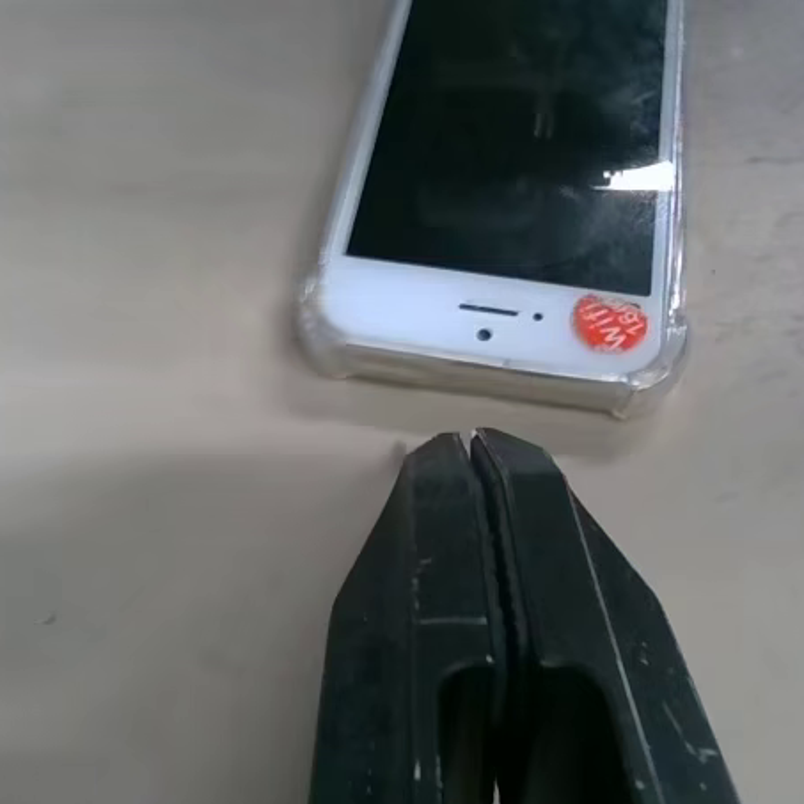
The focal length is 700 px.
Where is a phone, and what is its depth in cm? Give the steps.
Pixel: (499, 252)
Edge pixels: (332, 208), (678, 208)
Size in the image = 678 − 332 = 346 px
Real size ≈ 5.9 cm
Distance = focal length × real size ÷ size in the image = 700 × 5.9 ÷ 346 = 11.9 cm
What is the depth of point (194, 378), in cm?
11.6
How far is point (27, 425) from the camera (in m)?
0.113
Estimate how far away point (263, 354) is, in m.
0.117
